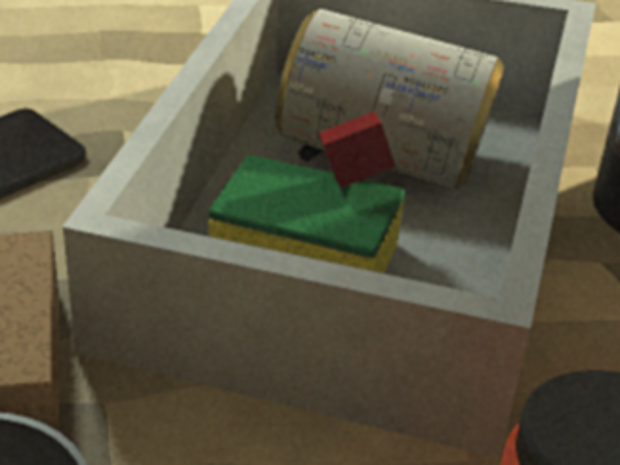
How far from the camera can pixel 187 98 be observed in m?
0.584

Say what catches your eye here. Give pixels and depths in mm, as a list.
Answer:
- block (357, 149): 576 mm
- can (392, 82): 614 mm

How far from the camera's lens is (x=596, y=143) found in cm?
71.0

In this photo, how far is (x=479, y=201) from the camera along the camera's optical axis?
65.0 cm

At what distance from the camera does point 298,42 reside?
62.3cm

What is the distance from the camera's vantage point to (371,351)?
485mm

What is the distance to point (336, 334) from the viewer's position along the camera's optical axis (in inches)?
19.10

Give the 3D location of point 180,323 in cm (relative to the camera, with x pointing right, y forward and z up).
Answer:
(-5.8, 50.6, -4.0)

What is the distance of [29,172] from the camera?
25.23 inches

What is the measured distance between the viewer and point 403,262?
60.2 centimetres

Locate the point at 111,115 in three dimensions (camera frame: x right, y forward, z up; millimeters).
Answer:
(-124, 710, 73)
